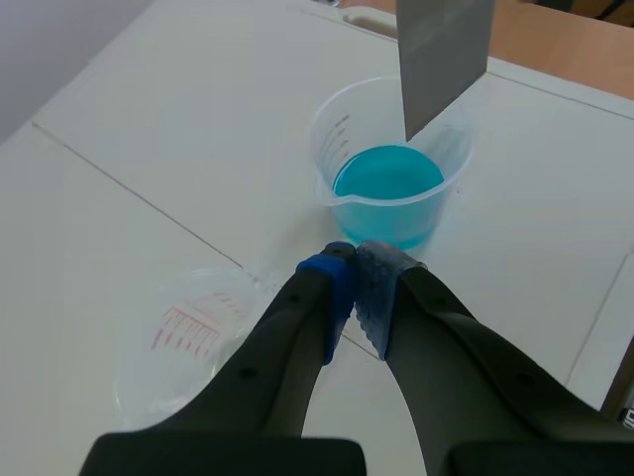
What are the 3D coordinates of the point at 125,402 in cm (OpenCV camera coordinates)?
(-9.5, 7.6, 18.8)

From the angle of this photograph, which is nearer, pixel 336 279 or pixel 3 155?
pixel 336 279

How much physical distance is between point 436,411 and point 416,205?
0.502ft

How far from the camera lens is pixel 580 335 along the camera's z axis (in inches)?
9.41

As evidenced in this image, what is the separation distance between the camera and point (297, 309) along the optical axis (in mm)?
88

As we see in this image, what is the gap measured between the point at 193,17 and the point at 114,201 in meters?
0.241

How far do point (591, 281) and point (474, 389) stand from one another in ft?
0.771

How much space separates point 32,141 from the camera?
0.398m

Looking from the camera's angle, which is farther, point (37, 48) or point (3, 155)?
point (37, 48)

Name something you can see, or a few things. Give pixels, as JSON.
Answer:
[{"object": "blue beaker", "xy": [390, 171]}, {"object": "empty clear beaker", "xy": [186, 335]}, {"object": "plate", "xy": [443, 54]}]

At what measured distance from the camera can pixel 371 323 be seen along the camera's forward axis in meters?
0.117

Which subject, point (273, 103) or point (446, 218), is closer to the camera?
point (446, 218)

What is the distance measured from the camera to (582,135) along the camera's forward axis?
0.295 meters

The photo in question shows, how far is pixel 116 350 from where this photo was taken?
0.954 feet

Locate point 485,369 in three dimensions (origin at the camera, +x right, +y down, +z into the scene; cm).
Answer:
(2.9, 2.2, 6.7)

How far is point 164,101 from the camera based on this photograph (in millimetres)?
391

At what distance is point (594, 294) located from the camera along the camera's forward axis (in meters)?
0.247

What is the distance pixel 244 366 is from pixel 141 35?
493 millimetres
